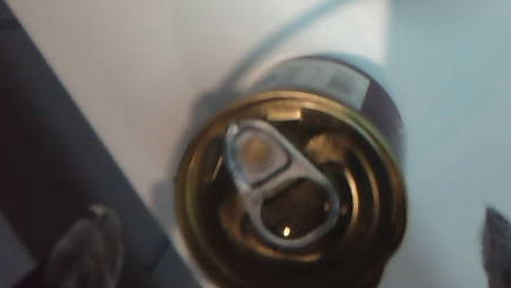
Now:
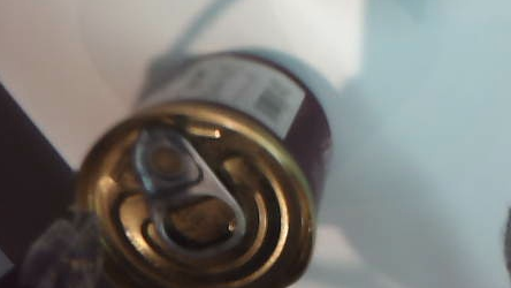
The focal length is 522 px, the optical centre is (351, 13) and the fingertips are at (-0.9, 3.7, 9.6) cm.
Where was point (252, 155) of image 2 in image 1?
[335, 131]
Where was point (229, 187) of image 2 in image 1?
[318, 166]
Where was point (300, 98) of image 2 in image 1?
[366, 83]
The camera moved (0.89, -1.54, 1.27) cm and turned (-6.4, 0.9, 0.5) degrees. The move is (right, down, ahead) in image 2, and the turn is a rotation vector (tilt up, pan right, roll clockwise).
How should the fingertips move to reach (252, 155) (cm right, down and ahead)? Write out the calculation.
Match in image 1: (335, 131)
Lens distortion: small
With the camera's turn undone = (335, 131) rotated by (6.4, -0.9, -0.5) degrees = (328, 71)
Disparity in y = 71 − 155 = -84 px
Pixels from centre = 71 − 13 = 58 px
Depth = (focal length × move down − pixels from centre × move ahead) / disparity = (522 × (-1.54) − 58 × 1.27) / (-84) = (-803.88 − 73.66) / (-84) = -877.54 / (-84) = 10.4 cm
Right of the camera = (x − centre x) × depth / focal length = (252 − 351) × 10.4 / 522 = -2.0 cm
Down from the camera = (y − centre y) × depth / focal length = (155 − 13) × 10.4 / 522 = 2.8 cm
Offset = (right, down, depth) − fingertips = (-2.0, 2.8, 10.4) − (-0.9, 3.7, 9.6) = (-1.1, -0.9, 0.8) cm
Would the fingertips close on that exact spot? maybe
